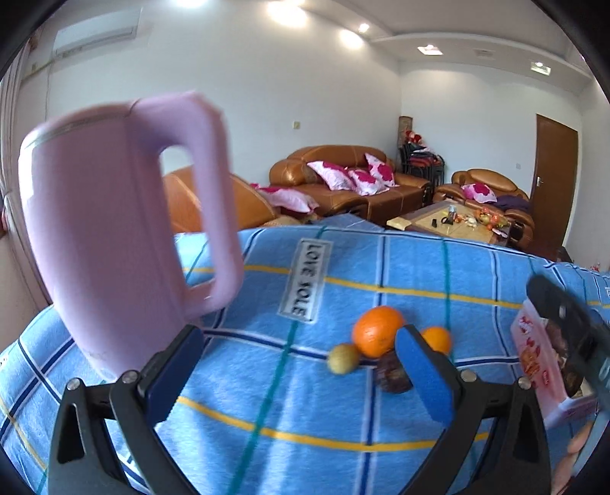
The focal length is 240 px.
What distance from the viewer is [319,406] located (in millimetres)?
143

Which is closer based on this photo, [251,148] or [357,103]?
[251,148]

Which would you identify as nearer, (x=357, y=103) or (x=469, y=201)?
(x=469, y=201)

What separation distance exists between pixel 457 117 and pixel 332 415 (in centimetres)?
442.0

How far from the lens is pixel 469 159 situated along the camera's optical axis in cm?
279.0

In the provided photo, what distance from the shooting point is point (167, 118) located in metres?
0.099

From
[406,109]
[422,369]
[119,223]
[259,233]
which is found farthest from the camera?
[406,109]

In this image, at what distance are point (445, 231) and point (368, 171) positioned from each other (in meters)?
1.679

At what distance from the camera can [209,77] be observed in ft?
4.855

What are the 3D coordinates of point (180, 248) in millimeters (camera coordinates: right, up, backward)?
(-174, 18, -315)

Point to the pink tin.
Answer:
(534, 366)

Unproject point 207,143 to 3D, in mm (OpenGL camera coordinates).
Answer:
(-51, 66, -113)

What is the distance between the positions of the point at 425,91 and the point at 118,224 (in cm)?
468.3

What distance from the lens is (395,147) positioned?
11.551ft

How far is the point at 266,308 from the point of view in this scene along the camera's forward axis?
0.221 m

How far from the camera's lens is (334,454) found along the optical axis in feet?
0.359

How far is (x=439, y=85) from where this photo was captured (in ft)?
8.550

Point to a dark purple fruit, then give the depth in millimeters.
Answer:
(393, 378), 144 millimeters

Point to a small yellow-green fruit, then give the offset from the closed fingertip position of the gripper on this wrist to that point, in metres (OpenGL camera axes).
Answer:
[343, 364], offset (0.035, -0.044, -0.032)

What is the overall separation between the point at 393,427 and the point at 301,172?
219.8 cm

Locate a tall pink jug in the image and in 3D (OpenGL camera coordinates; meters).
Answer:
(114,236), at (-0.111, 0.015, -0.109)
